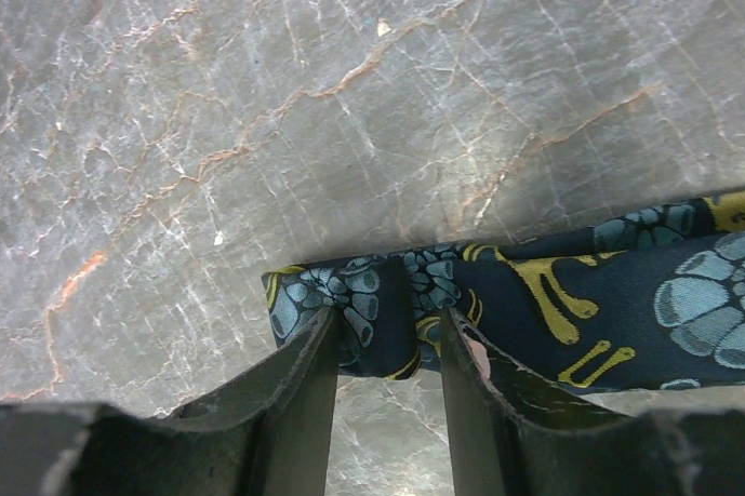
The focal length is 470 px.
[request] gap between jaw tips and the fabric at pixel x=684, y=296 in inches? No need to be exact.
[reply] 3
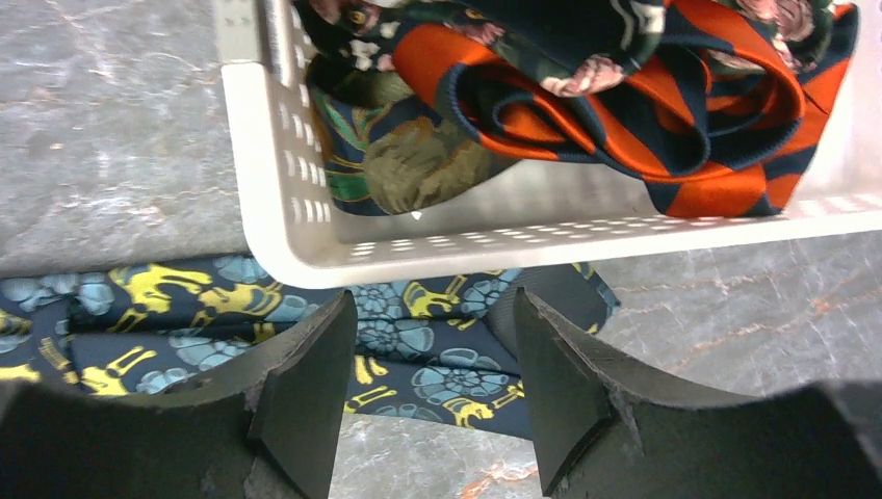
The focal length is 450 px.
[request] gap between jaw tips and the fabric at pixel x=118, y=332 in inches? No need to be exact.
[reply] 6
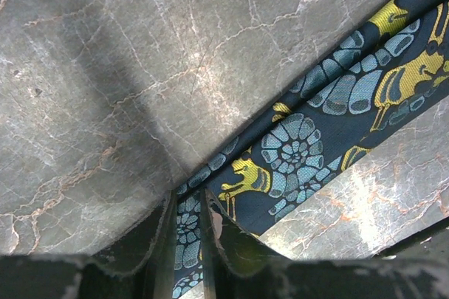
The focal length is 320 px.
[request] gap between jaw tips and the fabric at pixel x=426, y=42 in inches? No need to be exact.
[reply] 5
